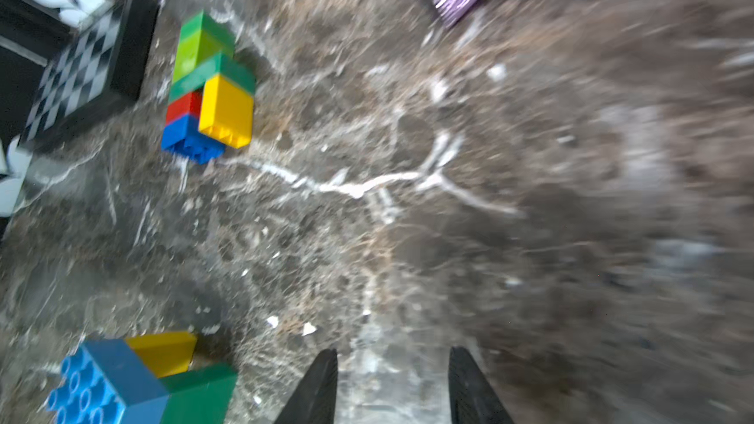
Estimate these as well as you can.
Camera view: the green brick seen at (200, 390) left or right of the gripper?
left
Tell me the sideways distance I'd have to cover to line up with the blue brick seen at (183, 141). I need it in centimeters. Just the number. Use signs: + is right.
-16.4
What's the distance from my viewpoint to the green brick seen at (200, 390) (centimeters)? Just the number.
16.1
how far do the fingers have to go forward to get to the blue brick seen at (183, 141)
I need it in centimeters. Just the number.
15.9
Give the up/down error between the gripper's forward axis and the green brick seen at (200, 390), measured in the wrist camera view. I need it in centimeters. Just the number. Count up as positive.
-7.5
